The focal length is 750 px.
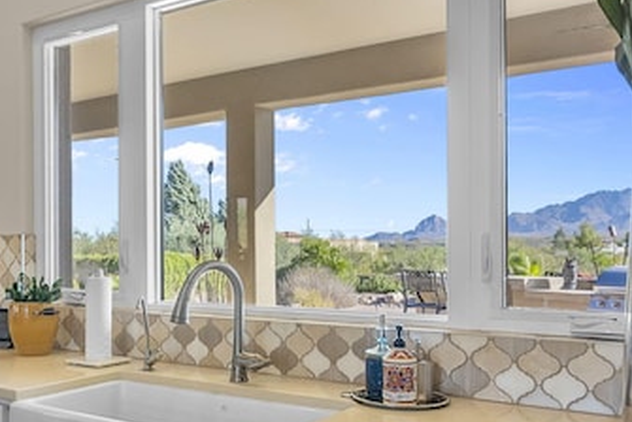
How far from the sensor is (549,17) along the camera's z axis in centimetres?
196

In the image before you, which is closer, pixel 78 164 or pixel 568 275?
pixel 568 275

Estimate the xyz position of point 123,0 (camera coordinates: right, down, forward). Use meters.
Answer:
(-0.68, -0.74, 2.61)

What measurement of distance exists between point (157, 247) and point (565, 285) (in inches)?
52.5

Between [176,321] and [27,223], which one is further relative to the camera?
[27,223]

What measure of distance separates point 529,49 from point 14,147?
191 cm

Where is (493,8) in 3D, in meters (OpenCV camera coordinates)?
(0.43, -0.51, 1.97)

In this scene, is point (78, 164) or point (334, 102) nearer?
point (334, 102)

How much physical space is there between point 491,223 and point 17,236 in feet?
5.88

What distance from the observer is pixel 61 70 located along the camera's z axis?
2.85 m

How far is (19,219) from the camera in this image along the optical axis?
2.80m

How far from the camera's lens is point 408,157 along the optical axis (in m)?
2.19

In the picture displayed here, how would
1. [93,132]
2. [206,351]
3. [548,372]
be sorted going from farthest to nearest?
[93,132] → [206,351] → [548,372]

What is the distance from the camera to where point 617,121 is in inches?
74.5

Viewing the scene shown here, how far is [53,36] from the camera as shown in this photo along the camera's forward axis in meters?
2.80

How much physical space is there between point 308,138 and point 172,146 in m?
0.51

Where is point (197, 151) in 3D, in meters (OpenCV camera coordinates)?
(-0.41, -0.20, 2.56)

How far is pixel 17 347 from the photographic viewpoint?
2521mm

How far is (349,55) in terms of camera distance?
7.66 ft

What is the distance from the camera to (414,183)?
2170 millimetres

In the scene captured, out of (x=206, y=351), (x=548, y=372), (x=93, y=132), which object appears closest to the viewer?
(x=548, y=372)

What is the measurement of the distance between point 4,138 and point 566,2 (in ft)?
6.72

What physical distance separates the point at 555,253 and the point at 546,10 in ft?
1.96
